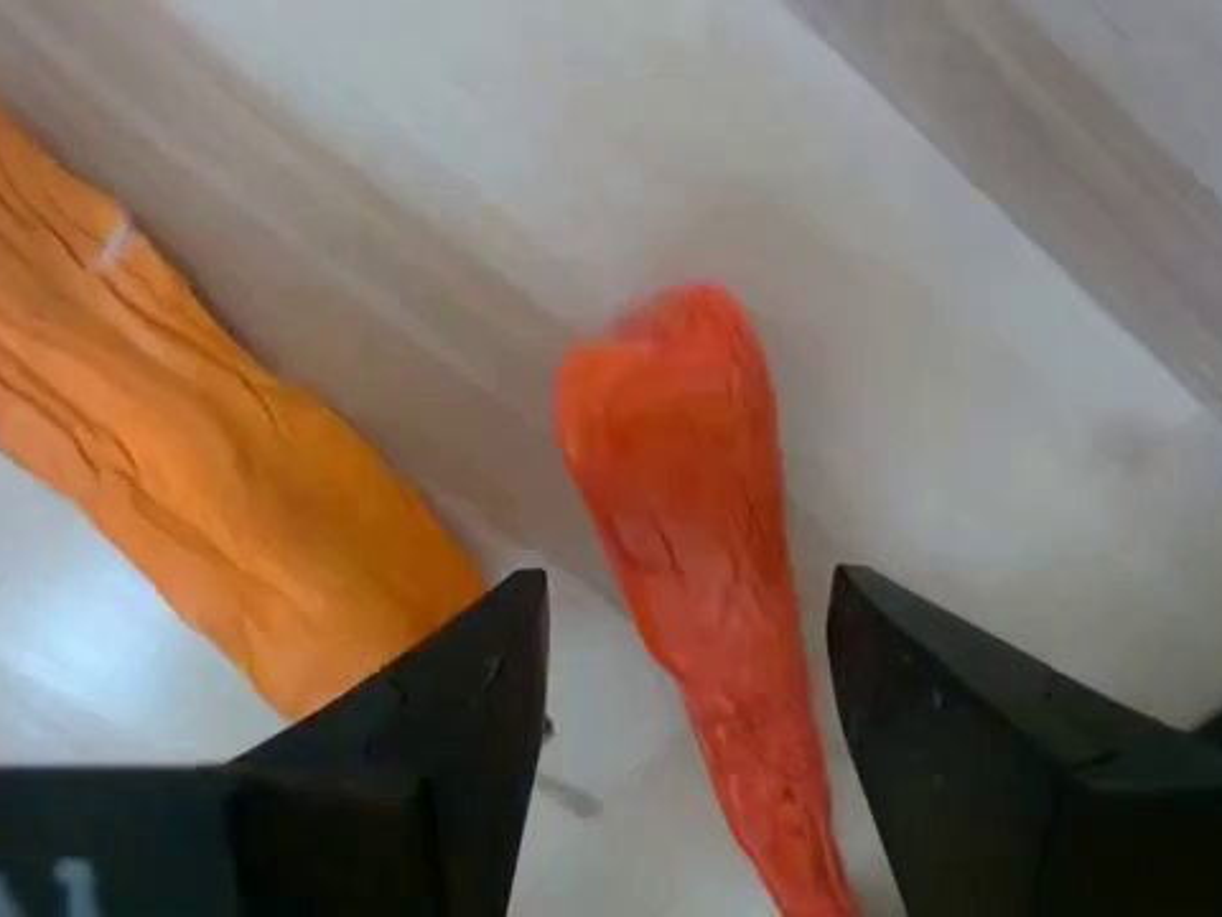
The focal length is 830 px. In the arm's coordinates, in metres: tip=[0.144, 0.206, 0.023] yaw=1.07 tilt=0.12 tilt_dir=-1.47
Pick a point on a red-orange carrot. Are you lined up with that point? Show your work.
Red-orange carrot: at (686, 551)
Going straight down, the gripper lands at: (697, 549)
Gap right in the image ≈ -0.002 m
Gap up in the image ≈ 0.000 m
Image right, in the arm's axes = (cos(yaw), sin(yaw)) = (cos(1.07), sin(1.07)) = (0.480, 0.877)
Image up, in the arm's axes = (-sin(yaw), cos(yaw)) = (-0.877, 0.480)
Move = gap right × image right + gap up × image up = -0.002 × (0.480, 0.877) + 0.000 × (-0.877, 0.480) = (-0.001, -0.002) m
Goal = tip + move = (0.144, 0.206) + (-0.001, -0.002) = (0.143, 0.204) m
Length of the move = √((-0.001)² + (-0.002)²) = 0.002 m
Lined up (within 0.02 m)? 0.002 < 0.02, so yes
